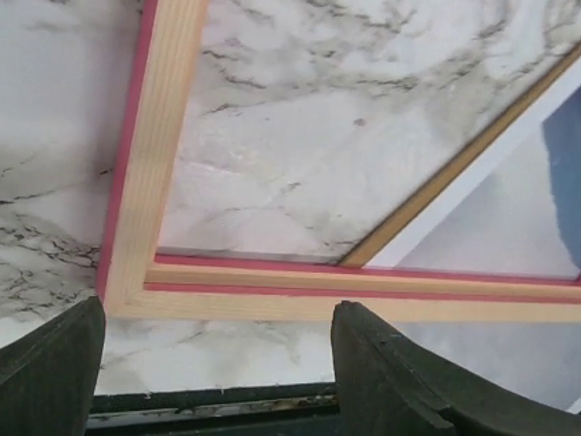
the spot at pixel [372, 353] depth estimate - 10.7 centimeters
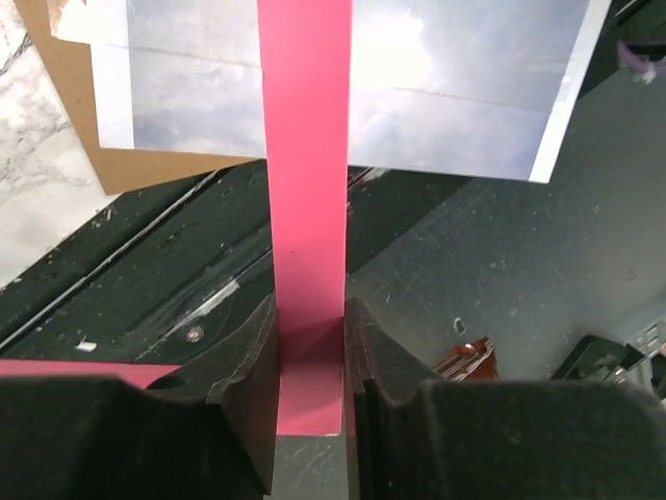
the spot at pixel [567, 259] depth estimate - 40.6 centimeters
